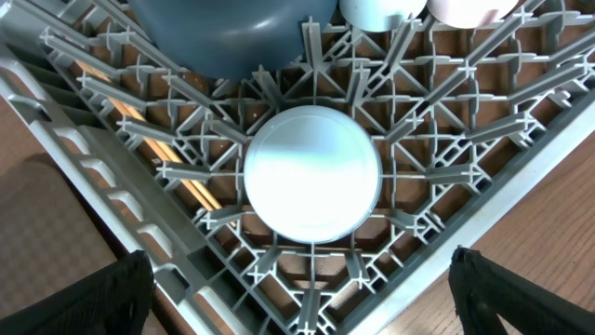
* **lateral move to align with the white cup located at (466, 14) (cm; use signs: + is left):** -13.9
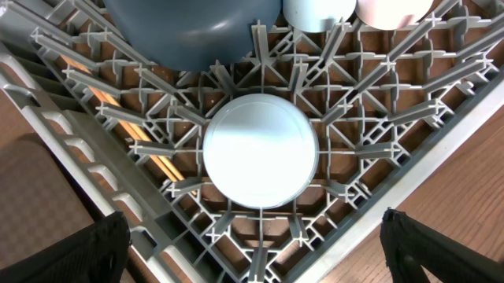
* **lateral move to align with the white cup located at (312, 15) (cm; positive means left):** -6.0
